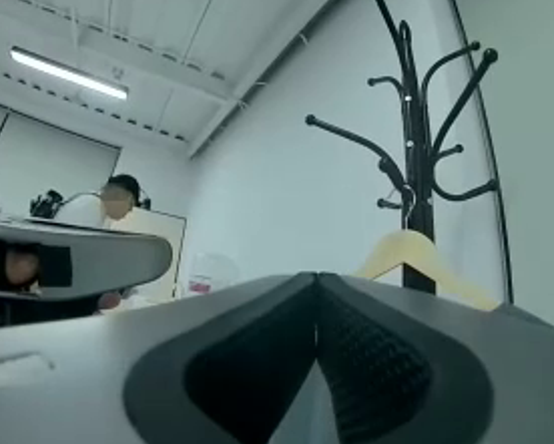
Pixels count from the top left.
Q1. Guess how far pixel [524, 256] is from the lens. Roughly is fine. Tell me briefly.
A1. Roughly 2 ft from the viewpoint.

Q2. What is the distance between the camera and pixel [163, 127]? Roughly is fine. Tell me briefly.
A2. Roughly 14 ft from the viewpoint.

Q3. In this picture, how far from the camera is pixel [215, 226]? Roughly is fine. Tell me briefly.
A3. Approximately 10 ft.

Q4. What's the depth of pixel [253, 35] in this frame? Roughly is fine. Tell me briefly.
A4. Approximately 7 ft.

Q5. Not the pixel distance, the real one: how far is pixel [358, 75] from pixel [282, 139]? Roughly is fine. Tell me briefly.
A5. 3 ft

